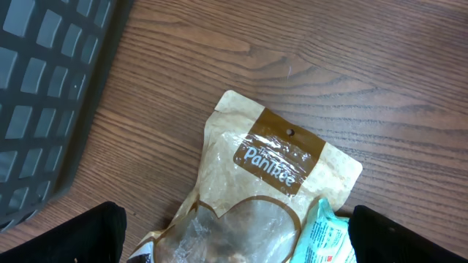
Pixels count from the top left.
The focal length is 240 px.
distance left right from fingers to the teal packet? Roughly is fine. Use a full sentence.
Seen from the wrist camera, the teal packet is offset from the fingertips by 78 millimetres right.
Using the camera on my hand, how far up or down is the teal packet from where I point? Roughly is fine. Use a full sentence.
In the gripper's frame, the teal packet sits relative to its pointing line, up or down, at 107 millimetres down.
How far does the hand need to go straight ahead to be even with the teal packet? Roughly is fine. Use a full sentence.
Projected onto the approach axis, the distance from the fingertips to the teal packet comes to 70 millimetres.
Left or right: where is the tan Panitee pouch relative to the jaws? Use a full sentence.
With the gripper as reference, the tan Panitee pouch sits to the right.
